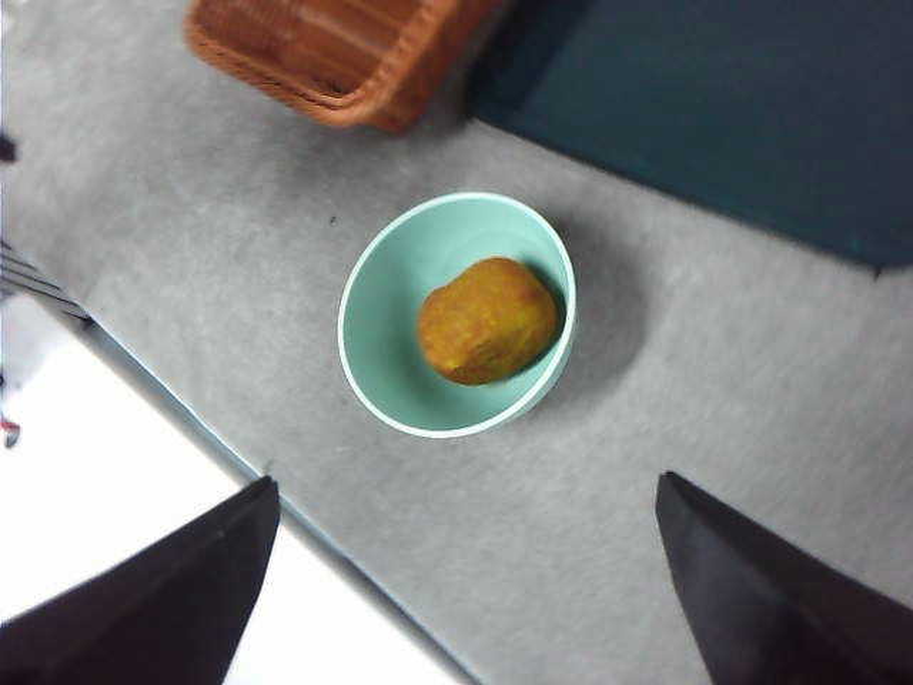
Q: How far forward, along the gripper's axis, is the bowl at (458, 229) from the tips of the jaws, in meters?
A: 0.227m
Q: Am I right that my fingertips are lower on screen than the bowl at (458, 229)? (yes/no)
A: yes
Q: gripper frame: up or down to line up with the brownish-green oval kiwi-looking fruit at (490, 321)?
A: down
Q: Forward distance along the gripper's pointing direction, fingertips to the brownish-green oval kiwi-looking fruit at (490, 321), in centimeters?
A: 17.9cm
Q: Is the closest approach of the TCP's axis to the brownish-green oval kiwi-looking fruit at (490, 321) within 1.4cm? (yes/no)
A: no
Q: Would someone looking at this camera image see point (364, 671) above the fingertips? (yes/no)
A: no
